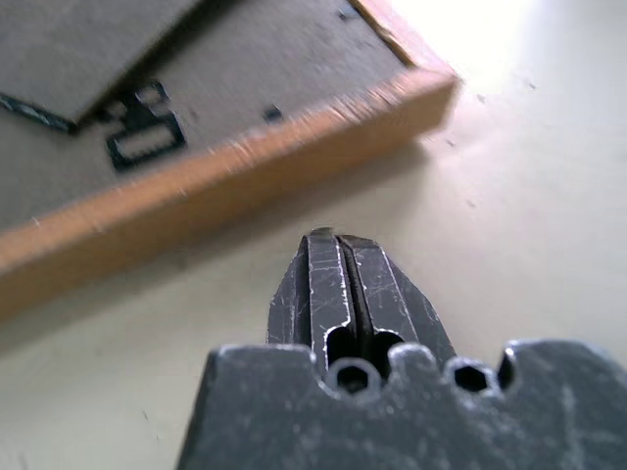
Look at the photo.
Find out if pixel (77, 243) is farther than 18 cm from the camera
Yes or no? No.
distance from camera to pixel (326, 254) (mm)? Pixel (326, 254) sits about 79 mm away.
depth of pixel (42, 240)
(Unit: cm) It's roughly 10.2 cm from the lens.
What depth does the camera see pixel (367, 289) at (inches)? It's roughly 2.8 in from the lens.
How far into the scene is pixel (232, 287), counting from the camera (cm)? The depth is 11.9 cm.
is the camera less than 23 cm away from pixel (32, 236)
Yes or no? Yes.
